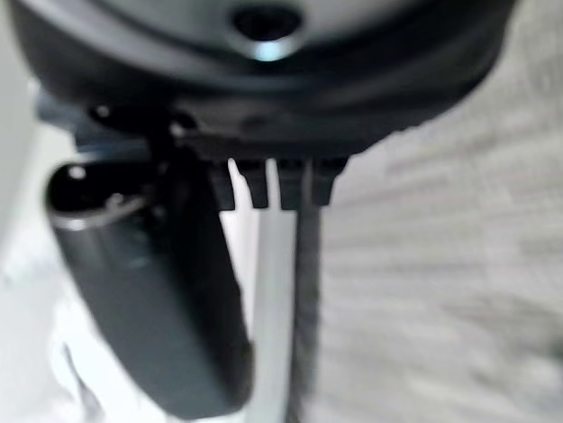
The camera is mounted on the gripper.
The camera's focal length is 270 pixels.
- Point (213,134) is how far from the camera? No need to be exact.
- 7 centimeters.
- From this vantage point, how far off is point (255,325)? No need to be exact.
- 53 centimeters.
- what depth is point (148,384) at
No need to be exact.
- 8 centimeters.
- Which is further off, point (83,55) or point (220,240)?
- Point (220,240).
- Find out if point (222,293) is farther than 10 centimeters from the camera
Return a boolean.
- False
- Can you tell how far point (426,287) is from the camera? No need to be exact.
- 63 centimeters.
